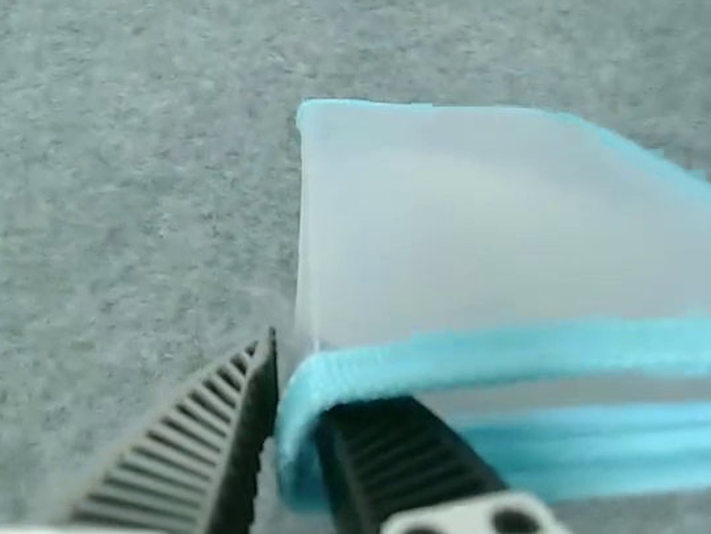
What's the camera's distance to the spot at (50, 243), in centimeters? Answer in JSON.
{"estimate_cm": 24.2}
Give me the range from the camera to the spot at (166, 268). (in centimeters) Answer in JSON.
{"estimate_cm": 23.5}
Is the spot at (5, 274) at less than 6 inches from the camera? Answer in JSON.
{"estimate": false}
